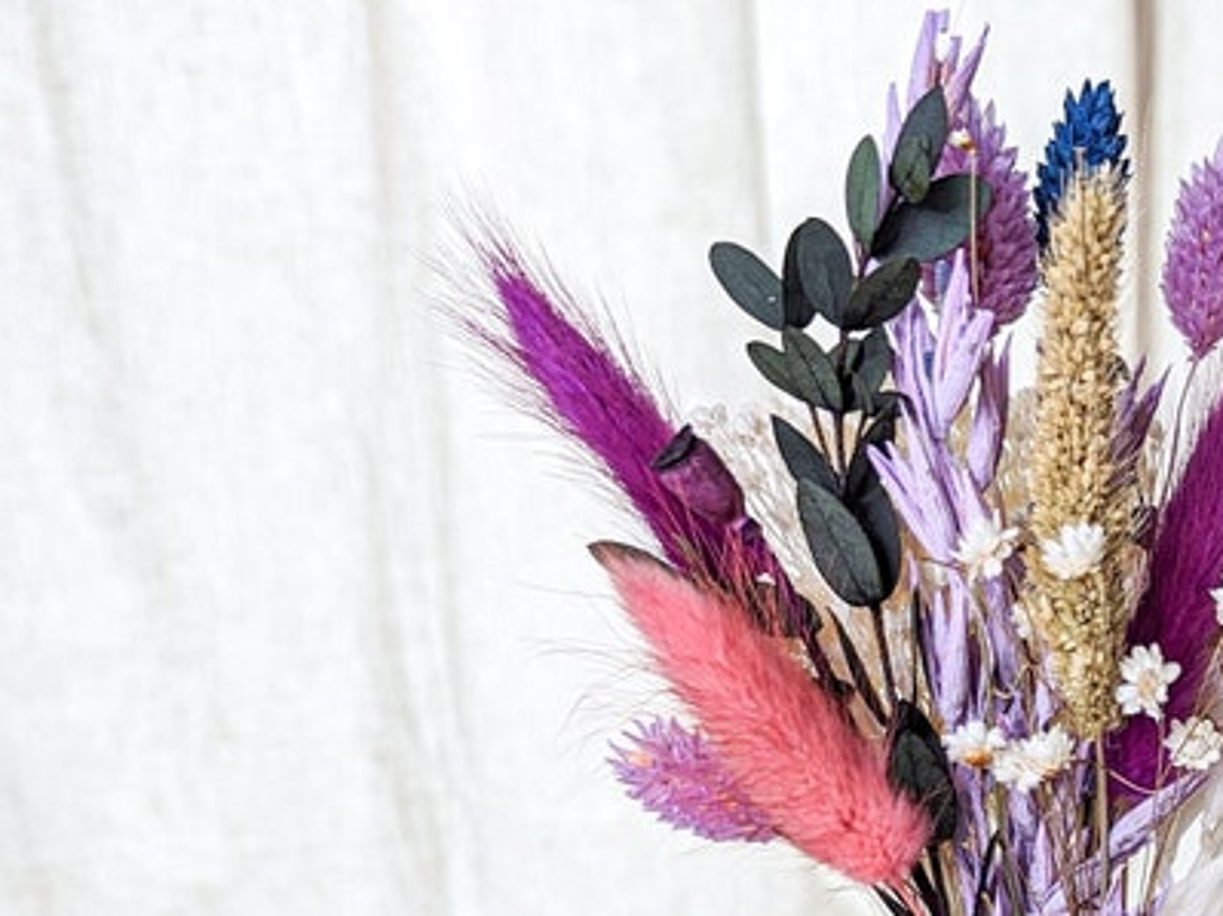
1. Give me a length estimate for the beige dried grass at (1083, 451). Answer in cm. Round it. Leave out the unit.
8
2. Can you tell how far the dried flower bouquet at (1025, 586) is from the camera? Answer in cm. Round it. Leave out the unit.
52
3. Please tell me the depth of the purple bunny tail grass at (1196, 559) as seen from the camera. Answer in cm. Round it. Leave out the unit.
52
